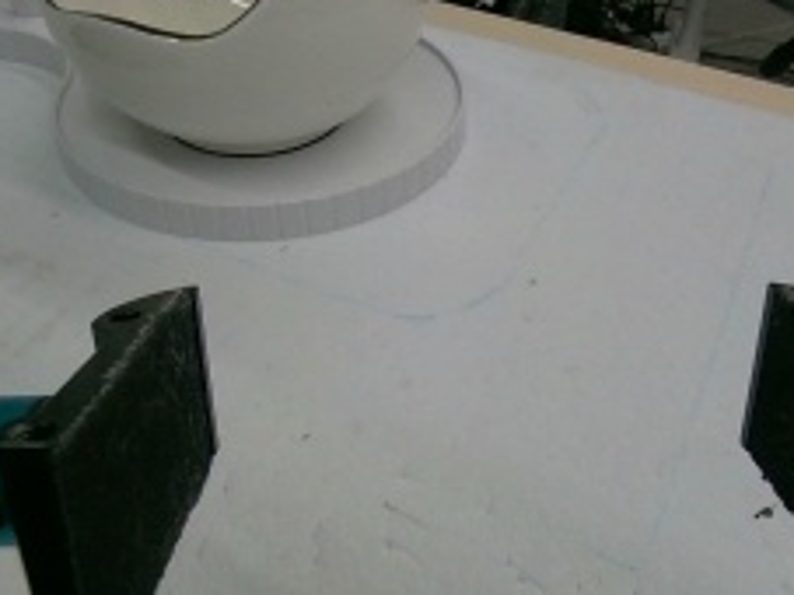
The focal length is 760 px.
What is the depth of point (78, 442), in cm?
7.5
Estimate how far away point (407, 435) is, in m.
0.21
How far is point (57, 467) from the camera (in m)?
0.07
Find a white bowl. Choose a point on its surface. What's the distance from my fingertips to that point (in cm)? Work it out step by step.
Where the fingertips would meet: at (479, 418), depth: about 11.2 cm
White bowl: at (243, 50), depth: about 22.6 cm
Forward = object depth - fingertip depth = 22.6 - 11.2 = 11.4 cm
Right of the fingertips: about -6.1 cm
Down from the fingertips: about -10.3 cm
Straight-line distance = sqrt(forward^2 + right^2 + down^2) = sqrt(11.4^2 + (-6.1)^2 + (-10.3)^2) = 16.5 cm
